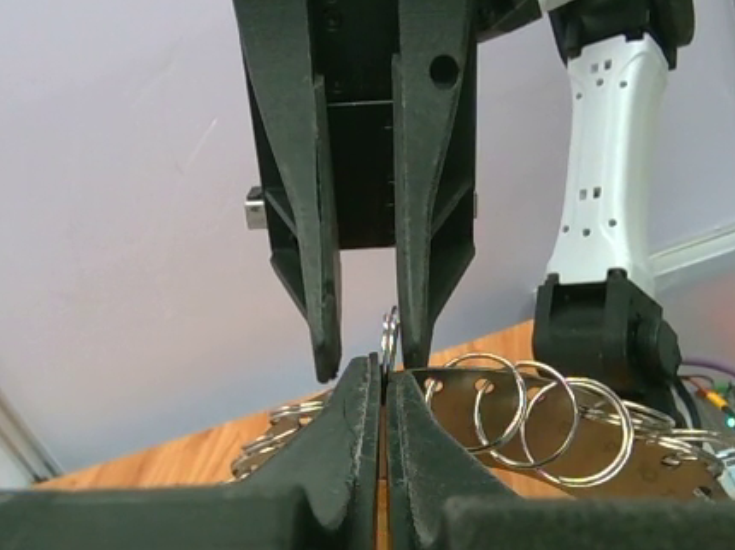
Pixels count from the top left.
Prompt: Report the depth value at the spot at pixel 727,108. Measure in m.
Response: 0.691 m.

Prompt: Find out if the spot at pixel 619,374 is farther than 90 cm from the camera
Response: Nope.

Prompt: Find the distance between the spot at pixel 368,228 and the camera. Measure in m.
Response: 0.227 m.

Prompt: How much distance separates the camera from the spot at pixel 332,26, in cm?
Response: 19.7 cm.

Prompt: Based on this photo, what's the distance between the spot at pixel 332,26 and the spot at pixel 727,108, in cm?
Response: 63.7 cm.

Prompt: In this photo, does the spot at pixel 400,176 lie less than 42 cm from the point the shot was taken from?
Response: Yep.

